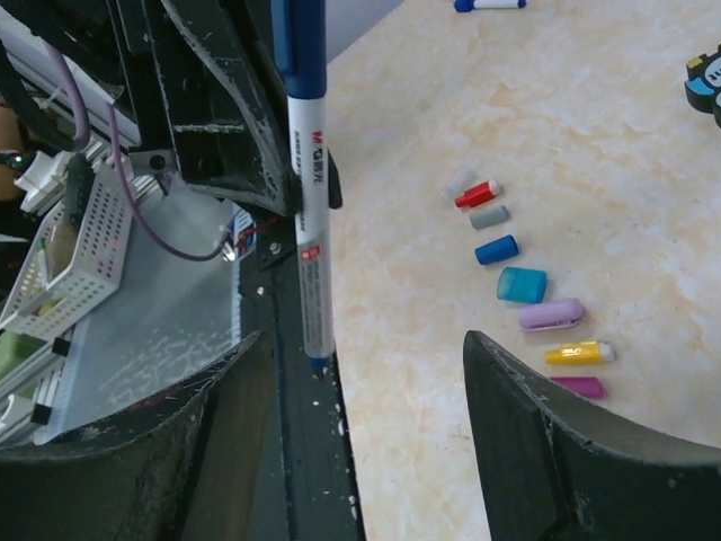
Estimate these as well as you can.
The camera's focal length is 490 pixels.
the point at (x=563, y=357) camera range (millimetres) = 306
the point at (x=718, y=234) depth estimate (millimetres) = 294
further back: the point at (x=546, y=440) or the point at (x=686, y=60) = point at (x=686, y=60)
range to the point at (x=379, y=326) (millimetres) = 432
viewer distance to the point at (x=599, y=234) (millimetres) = 344
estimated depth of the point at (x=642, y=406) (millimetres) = 275
